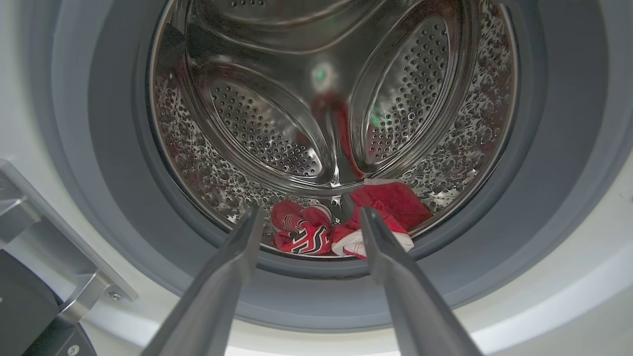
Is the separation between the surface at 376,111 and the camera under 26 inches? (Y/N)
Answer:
Y
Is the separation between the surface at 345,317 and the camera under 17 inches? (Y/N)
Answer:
Y
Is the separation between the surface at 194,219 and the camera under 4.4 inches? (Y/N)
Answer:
N
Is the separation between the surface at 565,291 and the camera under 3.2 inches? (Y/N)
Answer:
N
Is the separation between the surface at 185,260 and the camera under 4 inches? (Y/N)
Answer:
N
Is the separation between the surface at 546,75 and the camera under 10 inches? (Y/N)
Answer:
Y
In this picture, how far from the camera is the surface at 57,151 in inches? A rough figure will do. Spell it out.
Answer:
Five inches
